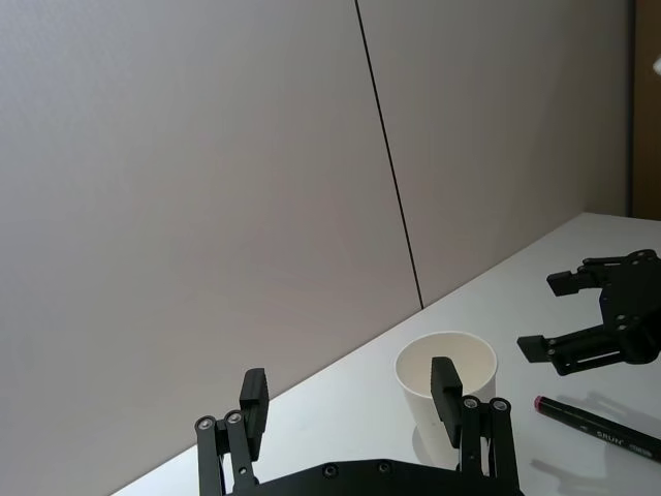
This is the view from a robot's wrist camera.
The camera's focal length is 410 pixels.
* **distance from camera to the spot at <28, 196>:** 14.6in
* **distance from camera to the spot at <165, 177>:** 16.9in
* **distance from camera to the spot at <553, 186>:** 29.0in
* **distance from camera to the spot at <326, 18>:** 18.7in
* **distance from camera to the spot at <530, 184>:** 27.8in
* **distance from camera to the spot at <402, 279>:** 24.3in
